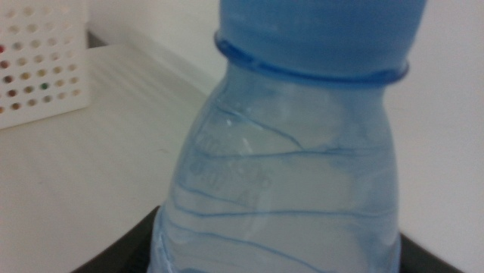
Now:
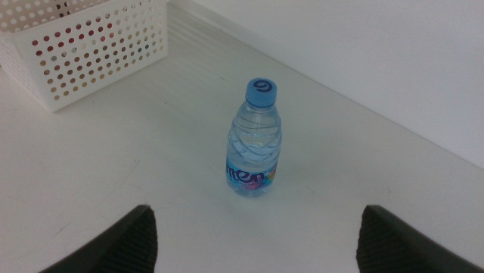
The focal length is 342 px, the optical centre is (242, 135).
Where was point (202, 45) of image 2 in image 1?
[151, 100]
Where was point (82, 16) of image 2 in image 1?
out of view
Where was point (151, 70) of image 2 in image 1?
[50, 125]
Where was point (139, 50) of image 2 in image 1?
[28, 89]
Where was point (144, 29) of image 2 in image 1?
[37, 58]
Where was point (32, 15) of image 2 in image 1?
out of view
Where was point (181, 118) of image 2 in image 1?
[48, 215]
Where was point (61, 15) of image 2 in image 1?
out of view
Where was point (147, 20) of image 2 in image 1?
[44, 43]
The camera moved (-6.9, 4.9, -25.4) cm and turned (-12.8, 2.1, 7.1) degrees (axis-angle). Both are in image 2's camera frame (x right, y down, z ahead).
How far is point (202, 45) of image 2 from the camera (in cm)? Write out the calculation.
In image 1: (151, 100)
Lens distortion: small
Without the rotation = (151, 100) rotated by (12.8, -2.1, -7.1) degrees = (124, 32)
Shift in x = 124 - 202 = -78 px
Pixels from centre = 124 - 242 = -118 px
Depth = (focal length × move right - pixels from centre × move ahead) / shift = (342 × (-6.9) - (-118) × (-25.4)) / (-78) = (-2359.8 - 2997.2) / (-78) = -5357 / (-78) = 68.7 cm
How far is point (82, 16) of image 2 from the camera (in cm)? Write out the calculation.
In image 1: out of view, so can't triangulate
Depth ≈ 46.0 cm
